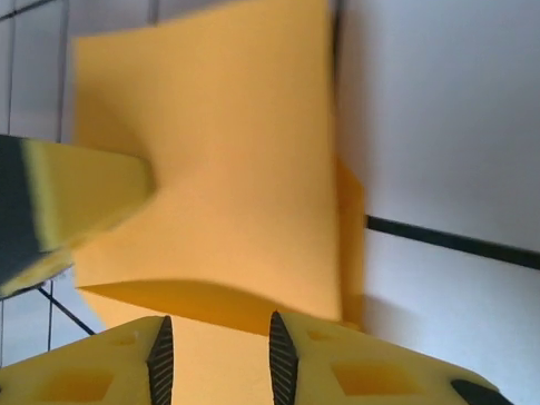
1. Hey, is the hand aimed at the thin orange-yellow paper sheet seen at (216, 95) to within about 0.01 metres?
No.
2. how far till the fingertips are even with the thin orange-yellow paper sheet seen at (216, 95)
The thin orange-yellow paper sheet seen at (216, 95) lies ahead of the gripper tips, along the gripper axis, by 0.074 metres.
